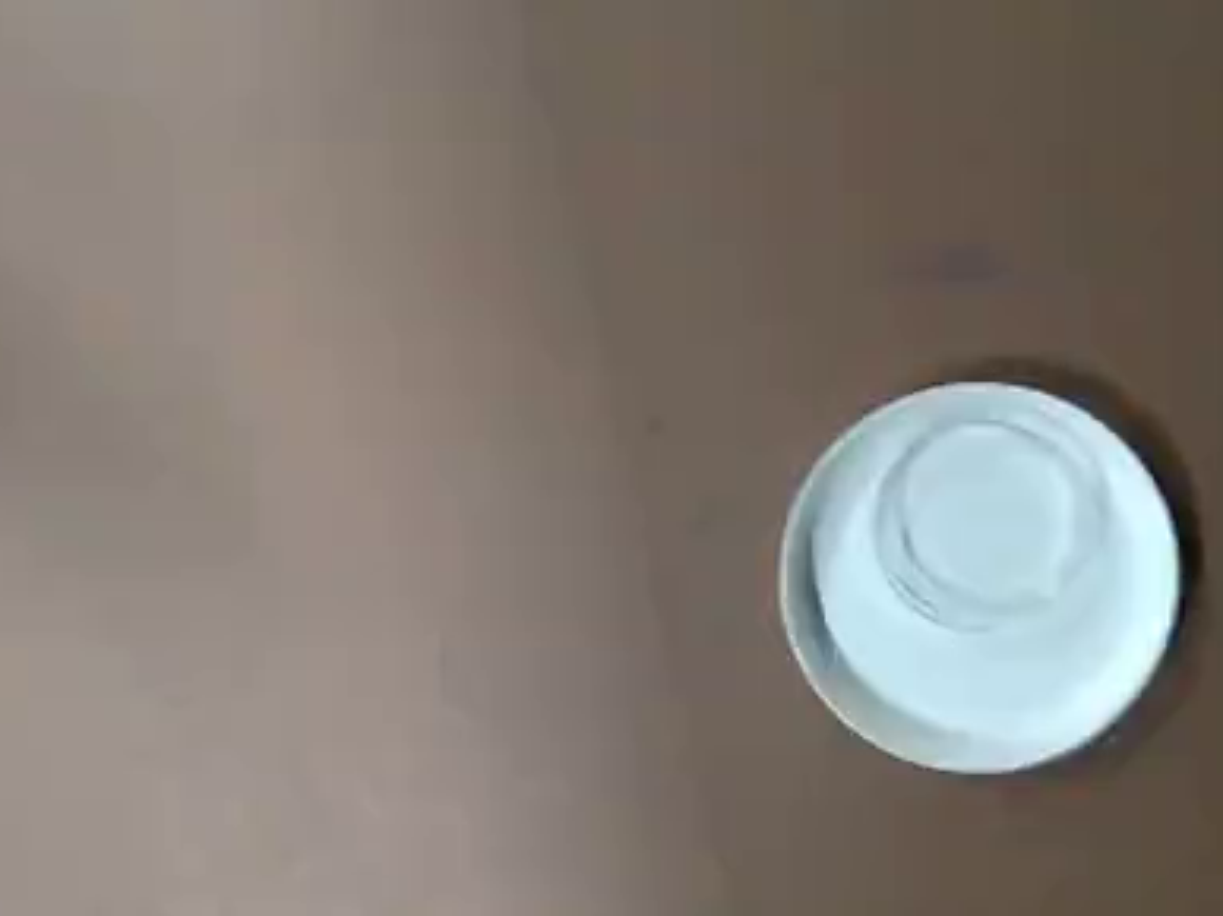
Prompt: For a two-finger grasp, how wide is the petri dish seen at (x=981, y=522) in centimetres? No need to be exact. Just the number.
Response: 19

